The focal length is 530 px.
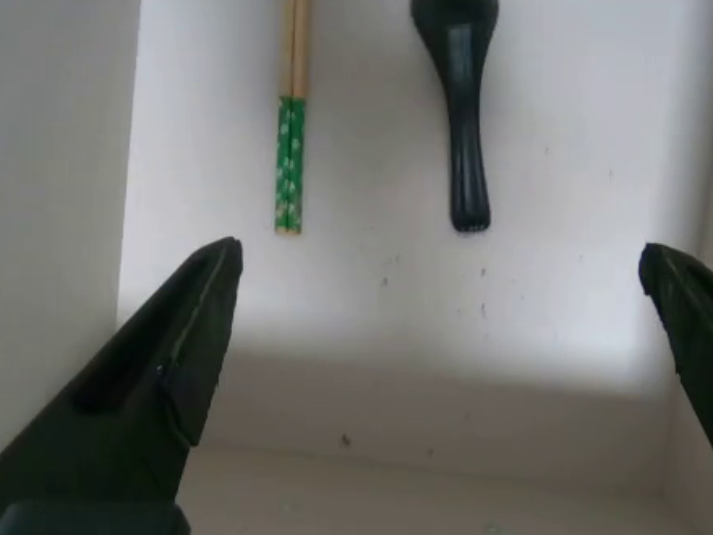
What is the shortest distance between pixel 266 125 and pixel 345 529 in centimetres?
22.4

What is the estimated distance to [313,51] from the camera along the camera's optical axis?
308mm

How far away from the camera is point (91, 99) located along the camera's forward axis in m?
0.273

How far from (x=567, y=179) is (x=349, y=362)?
0.551 ft

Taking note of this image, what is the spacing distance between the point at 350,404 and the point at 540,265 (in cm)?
14.0

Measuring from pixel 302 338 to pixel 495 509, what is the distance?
0.483ft

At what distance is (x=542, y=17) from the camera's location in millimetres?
289

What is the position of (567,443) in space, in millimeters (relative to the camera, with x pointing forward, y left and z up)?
(309, -128, -107)

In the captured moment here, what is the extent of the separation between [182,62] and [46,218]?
117 millimetres

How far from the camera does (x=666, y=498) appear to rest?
0.984 ft

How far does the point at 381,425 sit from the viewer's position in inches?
12.54

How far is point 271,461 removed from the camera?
1.041 feet

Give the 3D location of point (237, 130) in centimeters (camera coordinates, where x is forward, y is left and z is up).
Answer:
(31.2, 6.8, 7.9)

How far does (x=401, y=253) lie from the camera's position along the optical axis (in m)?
0.310

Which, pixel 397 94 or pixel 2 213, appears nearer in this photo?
pixel 2 213

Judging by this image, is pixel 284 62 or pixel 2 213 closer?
pixel 2 213

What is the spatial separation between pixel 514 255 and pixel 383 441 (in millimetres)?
137

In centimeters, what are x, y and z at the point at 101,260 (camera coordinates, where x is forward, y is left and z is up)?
(29.9, 13.8, 0.4)

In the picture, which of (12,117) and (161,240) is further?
(161,240)

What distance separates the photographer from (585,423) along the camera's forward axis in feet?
1.003

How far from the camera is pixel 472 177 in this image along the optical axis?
0.289 meters
